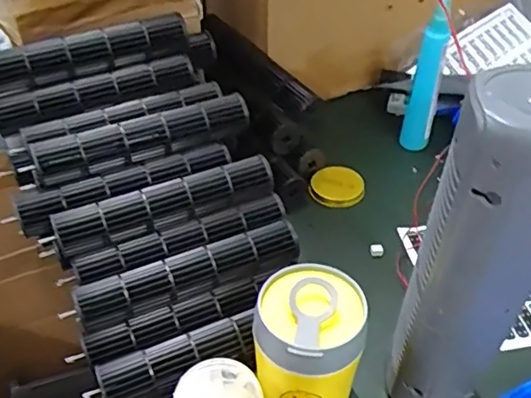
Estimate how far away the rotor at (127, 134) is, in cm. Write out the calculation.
Edge pixels: (34, 167), (248, 112)
Actual span ≈ 23.7 cm
Span in pixels = √((248 - 34)² + (167 - 112)²) = 221 px
Focal length ≈ 550 px
Distance from the camera = focal length × actual span / span in pixels = 550 × 23.7 / 221 = 59.0 cm
